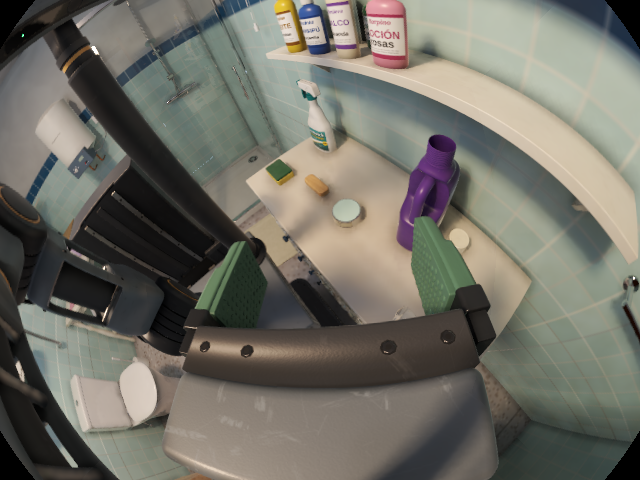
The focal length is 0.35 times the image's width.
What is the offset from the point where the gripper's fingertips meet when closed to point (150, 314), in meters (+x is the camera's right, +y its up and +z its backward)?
(-0.264, -0.104, -0.128)

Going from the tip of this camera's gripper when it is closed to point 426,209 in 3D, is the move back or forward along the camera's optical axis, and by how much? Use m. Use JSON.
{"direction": "forward", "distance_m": 0.306}

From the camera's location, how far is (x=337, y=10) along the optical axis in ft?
0.784

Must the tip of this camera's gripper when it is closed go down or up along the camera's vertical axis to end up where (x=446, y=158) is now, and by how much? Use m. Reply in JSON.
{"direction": "up", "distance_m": 0.146}

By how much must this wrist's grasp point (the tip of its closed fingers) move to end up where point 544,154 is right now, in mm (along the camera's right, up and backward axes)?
(252, 107, -21)

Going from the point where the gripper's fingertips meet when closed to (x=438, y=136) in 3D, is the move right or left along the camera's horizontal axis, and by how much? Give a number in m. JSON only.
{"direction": "right", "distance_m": 0.205}

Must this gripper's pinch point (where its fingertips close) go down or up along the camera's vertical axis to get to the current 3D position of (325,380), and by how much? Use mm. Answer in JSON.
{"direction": "down", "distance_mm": 29}

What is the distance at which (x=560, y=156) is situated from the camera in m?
0.142

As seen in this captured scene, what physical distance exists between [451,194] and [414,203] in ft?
0.293

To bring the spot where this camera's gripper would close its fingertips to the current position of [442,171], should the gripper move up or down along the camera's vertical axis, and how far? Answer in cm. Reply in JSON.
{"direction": "up", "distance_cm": 13.0}

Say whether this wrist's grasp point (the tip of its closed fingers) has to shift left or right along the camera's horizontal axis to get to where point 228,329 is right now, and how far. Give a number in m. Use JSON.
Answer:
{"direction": "left", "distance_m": 0.040}

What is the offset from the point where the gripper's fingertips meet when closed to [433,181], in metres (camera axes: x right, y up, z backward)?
(0.200, 0.115, -0.233)

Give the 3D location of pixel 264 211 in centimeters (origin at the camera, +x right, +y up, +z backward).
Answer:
(-46.9, 24.1, -184.9)

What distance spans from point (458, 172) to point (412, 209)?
0.129 metres

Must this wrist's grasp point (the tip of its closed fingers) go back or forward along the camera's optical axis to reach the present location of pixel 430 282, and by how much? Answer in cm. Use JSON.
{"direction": "back", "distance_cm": 3.7}

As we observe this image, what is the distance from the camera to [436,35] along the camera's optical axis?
25.6 centimetres

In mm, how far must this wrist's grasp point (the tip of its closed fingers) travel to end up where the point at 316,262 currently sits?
453

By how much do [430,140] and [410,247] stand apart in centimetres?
26.4

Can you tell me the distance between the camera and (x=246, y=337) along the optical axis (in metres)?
0.067

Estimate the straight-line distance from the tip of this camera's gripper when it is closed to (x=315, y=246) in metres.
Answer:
0.473
